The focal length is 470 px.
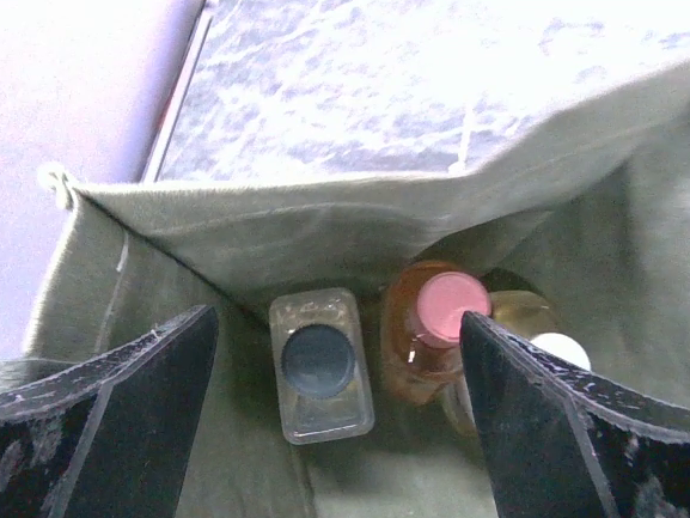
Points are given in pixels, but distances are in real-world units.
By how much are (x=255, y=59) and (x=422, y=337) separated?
1.245 feet

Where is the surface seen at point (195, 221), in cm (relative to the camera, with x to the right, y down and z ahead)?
(-4.5, -1.1, 14.0)

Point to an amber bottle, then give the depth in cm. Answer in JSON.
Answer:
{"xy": [518, 312], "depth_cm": 25.5}

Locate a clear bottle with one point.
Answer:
(319, 365)

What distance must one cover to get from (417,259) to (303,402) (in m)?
0.092

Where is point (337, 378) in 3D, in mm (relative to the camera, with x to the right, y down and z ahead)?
(-3, 55, 215)

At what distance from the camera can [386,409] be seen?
0.375 m

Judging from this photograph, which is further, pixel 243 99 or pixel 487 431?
pixel 243 99

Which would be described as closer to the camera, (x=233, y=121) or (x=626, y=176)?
(x=626, y=176)

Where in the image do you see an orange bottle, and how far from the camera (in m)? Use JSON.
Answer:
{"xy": [437, 329], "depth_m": 0.197}

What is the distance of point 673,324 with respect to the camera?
18.8 centimetres

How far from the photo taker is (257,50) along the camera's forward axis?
479mm

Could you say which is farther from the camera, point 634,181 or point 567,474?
point 634,181

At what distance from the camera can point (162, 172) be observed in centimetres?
44.4

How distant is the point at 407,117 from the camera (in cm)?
45.7

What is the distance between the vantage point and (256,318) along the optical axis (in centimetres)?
29.4

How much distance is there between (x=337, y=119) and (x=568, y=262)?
0.277 meters

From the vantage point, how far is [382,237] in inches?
7.04

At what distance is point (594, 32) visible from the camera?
483mm

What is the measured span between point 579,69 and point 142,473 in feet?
1.709
